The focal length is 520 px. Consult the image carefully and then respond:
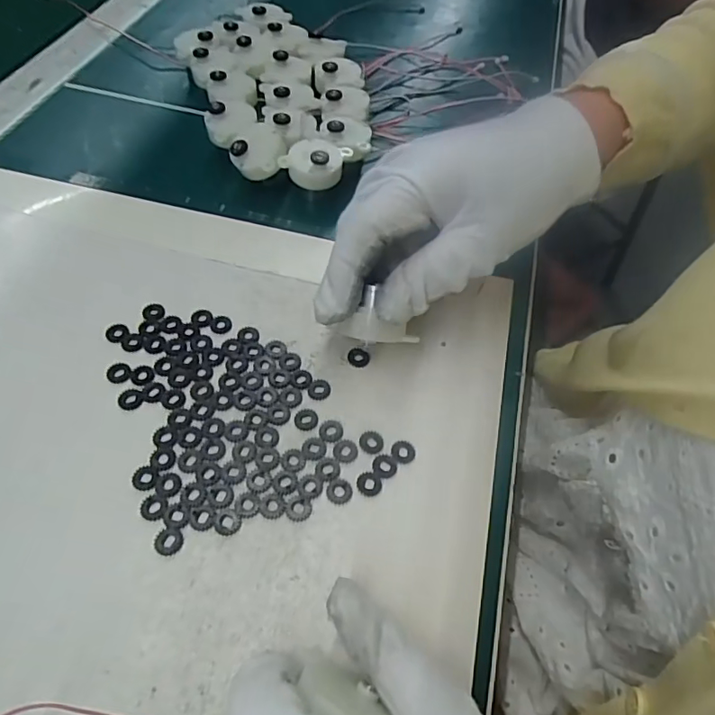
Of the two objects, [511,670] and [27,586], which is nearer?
[27,586]

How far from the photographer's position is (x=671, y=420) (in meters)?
0.209

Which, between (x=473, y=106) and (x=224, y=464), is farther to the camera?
(x=473, y=106)

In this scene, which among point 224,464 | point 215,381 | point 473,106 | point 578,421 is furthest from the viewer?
point 473,106

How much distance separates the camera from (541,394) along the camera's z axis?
370mm

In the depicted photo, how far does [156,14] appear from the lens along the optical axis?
1.460 ft

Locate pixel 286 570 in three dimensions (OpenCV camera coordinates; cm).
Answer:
(-2.7, 8.2, 20.2)

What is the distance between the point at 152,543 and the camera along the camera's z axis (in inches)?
8.03

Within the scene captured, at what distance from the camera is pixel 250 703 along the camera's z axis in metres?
0.148

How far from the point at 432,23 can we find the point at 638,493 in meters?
0.425

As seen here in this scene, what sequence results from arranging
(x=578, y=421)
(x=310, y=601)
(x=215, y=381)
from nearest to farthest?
1. (x=310, y=601)
2. (x=215, y=381)
3. (x=578, y=421)

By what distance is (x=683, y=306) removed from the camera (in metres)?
0.222

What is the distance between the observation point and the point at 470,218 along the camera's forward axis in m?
0.228

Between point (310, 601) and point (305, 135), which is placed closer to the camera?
point (310, 601)

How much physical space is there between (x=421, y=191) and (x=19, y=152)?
26.9 cm

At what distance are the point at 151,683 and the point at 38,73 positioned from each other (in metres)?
0.410

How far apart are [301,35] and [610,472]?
361mm

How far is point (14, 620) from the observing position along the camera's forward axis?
18.9 cm

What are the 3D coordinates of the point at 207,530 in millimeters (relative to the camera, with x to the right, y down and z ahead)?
(-60, 69, 209)

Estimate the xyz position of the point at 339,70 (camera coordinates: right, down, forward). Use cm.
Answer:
(-1.2, -19.4, 35.5)

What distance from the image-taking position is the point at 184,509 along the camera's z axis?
8.35 inches

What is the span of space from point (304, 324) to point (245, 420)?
2.34 inches
